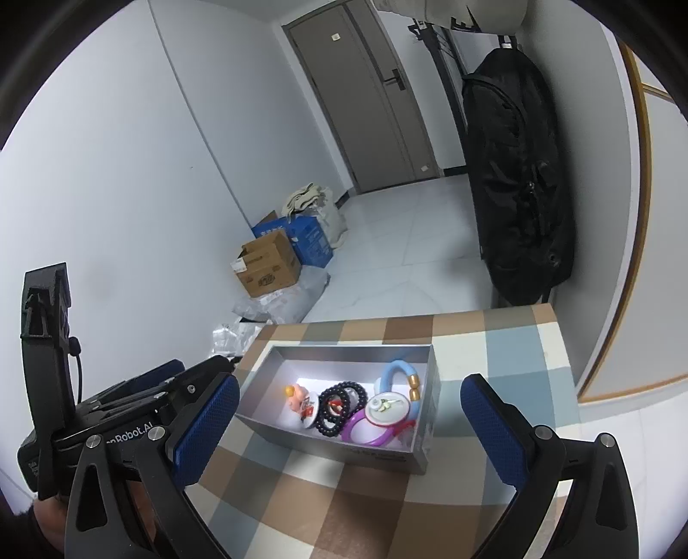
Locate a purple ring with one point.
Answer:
(366,434)

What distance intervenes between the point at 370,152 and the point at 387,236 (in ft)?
4.00

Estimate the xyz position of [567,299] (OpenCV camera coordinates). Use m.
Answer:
(0.427, 0.001, 0.395)

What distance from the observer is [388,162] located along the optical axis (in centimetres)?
224.5

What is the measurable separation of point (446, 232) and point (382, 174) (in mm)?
1318

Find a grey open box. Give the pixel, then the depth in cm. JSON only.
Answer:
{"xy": [383, 455], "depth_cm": 16.1}

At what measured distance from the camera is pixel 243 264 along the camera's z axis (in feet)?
3.72

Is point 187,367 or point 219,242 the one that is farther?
point 219,242

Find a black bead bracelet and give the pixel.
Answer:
[333, 398]

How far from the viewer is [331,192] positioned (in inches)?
63.55

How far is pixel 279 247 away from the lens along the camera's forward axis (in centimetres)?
113.2

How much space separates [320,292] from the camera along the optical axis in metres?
1.28

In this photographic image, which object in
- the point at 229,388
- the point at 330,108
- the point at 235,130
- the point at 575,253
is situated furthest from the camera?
the point at 330,108

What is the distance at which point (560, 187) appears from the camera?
10.72 inches

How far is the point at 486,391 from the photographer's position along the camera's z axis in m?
0.09

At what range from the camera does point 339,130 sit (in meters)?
2.14

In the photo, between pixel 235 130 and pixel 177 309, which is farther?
pixel 235 130

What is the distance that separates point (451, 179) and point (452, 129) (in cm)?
47.3

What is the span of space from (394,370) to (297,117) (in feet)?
7.48

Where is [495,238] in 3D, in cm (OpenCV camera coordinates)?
(25.0, -10.5, 40.3)

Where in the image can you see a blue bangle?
(398, 372)
